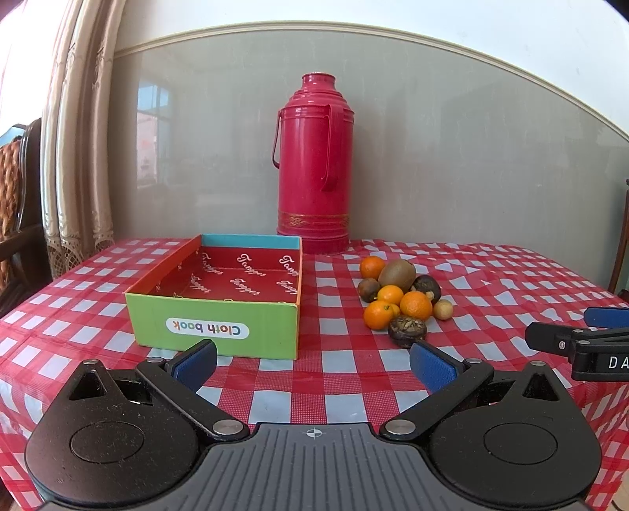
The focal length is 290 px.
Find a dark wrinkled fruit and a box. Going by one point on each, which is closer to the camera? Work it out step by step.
Dark wrinkled fruit: at (405, 330), depth: about 27.3 cm
Box: at (232, 290), depth: about 38.3 cm
Compare the depths: 27.3 < 38.3
Closer: dark wrinkled fruit
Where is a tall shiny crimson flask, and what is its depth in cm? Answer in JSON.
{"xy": [315, 119], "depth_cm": 46.5}
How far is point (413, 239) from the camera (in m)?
0.706
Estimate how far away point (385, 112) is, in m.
0.602
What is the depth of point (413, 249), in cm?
62.2
